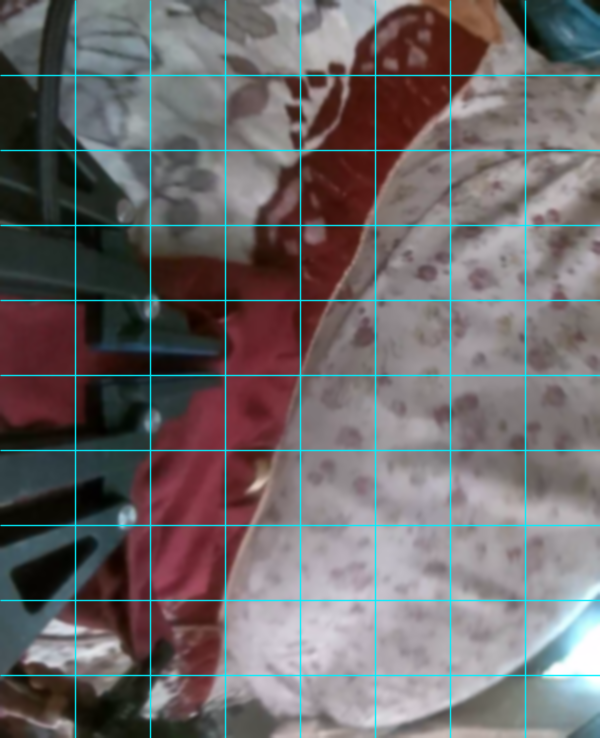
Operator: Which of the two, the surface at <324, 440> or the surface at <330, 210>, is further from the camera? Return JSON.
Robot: {"estimate": "surface at <324, 440>"}
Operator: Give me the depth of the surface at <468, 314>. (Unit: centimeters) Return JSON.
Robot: {"estimate_cm": 28.5}
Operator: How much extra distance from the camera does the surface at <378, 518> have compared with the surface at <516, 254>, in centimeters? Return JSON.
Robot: {"estimate_cm": 6.6}
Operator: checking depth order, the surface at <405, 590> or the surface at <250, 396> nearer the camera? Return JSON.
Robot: {"estimate": "surface at <250, 396>"}
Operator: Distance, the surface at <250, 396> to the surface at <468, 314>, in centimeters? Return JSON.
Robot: {"estimate_cm": 23.4}
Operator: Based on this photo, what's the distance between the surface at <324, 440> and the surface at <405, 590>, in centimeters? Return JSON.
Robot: {"estimate_cm": 25.8}
